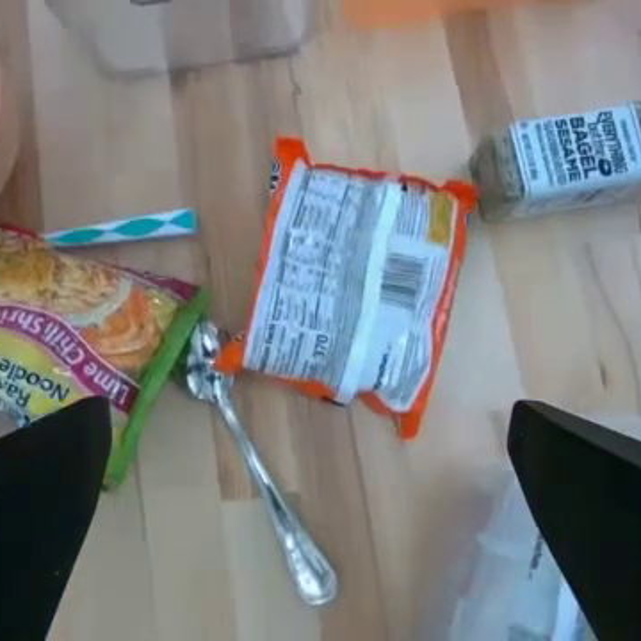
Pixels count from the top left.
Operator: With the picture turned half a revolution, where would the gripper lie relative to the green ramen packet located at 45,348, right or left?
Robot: Left
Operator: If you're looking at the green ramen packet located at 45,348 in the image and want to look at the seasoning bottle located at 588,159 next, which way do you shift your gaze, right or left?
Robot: Right
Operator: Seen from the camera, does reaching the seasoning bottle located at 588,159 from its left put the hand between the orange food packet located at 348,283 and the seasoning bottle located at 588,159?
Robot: Yes
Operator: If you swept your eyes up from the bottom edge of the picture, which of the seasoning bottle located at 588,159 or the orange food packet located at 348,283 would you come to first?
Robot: The orange food packet
